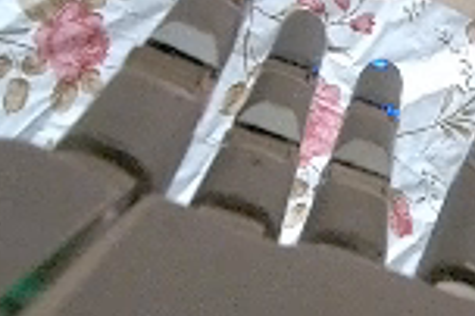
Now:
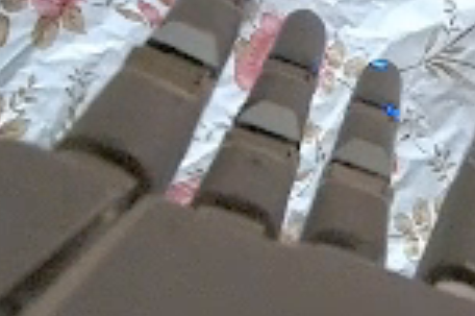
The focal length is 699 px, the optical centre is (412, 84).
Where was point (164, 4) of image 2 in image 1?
hidden
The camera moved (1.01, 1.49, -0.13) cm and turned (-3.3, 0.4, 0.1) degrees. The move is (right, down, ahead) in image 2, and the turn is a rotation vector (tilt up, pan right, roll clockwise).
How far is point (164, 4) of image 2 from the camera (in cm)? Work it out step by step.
Same point in image 1: hidden, so can't triangulate
Depth ≈ 58.1 cm
